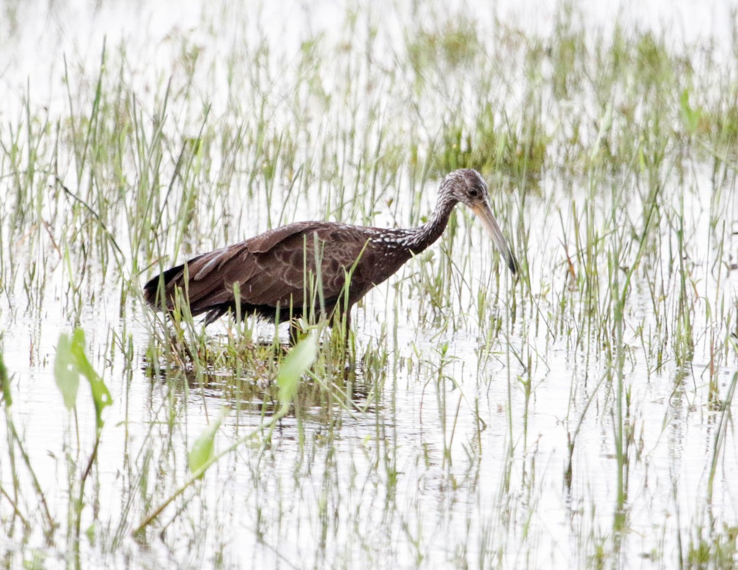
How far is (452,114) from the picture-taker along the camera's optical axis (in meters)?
17.6

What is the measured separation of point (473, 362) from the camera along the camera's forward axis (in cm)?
1201

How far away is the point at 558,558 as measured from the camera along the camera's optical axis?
726cm

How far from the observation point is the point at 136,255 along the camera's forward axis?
11922mm

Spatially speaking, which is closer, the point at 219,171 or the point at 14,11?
the point at 219,171

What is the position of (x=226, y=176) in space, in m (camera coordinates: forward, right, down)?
(16.03, -0.94, -0.71)

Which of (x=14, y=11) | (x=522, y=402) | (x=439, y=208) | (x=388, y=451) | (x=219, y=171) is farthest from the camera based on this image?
(x=14, y=11)

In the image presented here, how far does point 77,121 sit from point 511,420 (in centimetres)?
958

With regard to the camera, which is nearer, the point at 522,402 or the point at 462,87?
the point at 522,402

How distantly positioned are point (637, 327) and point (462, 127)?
17.4 ft

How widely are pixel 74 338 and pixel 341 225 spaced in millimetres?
5608

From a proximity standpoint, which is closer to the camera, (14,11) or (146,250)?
(146,250)

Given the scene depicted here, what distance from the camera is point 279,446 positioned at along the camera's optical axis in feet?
29.5

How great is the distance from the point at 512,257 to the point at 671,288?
197 centimetres

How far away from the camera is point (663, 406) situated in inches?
417

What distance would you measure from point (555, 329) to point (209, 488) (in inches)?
189

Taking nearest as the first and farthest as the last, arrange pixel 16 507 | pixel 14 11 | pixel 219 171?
pixel 16 507
pixel 219 171
pixel 14 11

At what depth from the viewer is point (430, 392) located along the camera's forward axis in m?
10.9

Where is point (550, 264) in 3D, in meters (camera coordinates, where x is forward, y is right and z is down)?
(14.95, 1.11, -0.13)

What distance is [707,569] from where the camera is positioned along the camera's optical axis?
22.9 feet

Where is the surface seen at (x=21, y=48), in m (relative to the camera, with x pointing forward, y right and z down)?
(23.31, -3.32, -2.26)

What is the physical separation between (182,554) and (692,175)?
36.5 ft

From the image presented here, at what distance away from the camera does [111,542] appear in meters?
6.98
